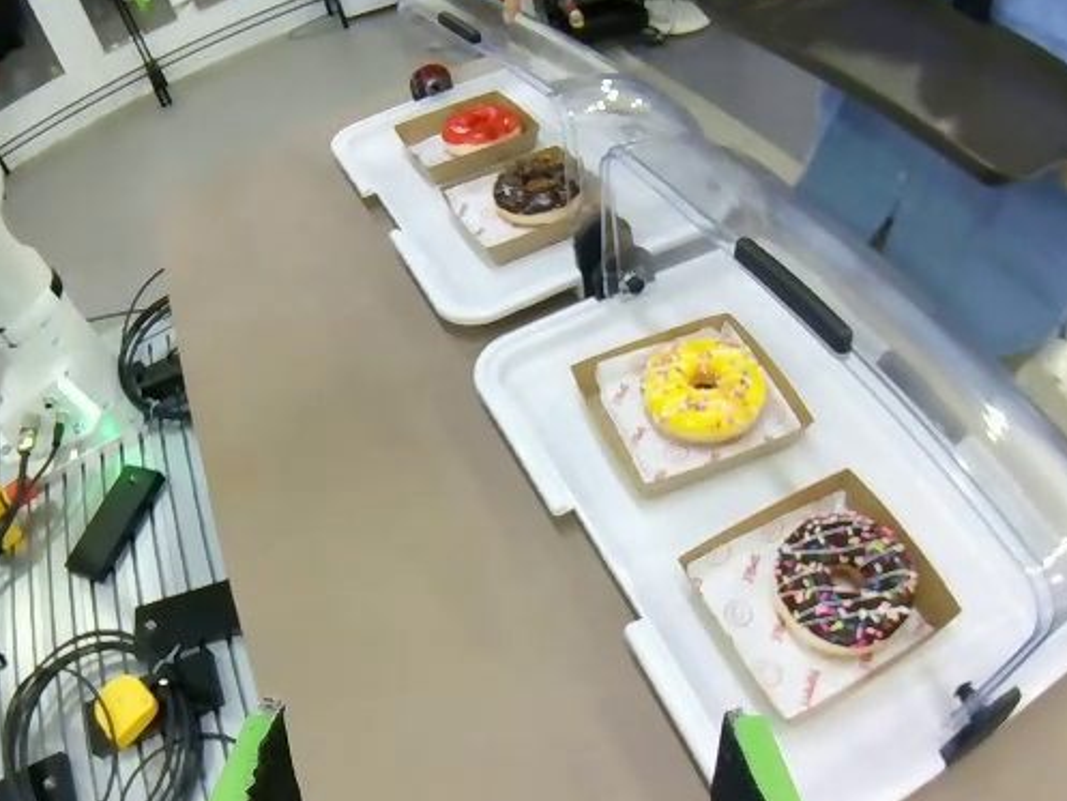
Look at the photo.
1. Looking from the bottom of the picture upward, is the sprinkled donut located at 842,572 seen later than the yellow donut located at 705,385?
No
2. Hit the yellow donut located at 705,385 from its right side, as seen in the image: would it move toward the picture's middle?
Yes
3. If the image is read out row by row starting from the top, is the sprinkled donut located at 842,572 reached before the yellow donut located at 705,385?
No
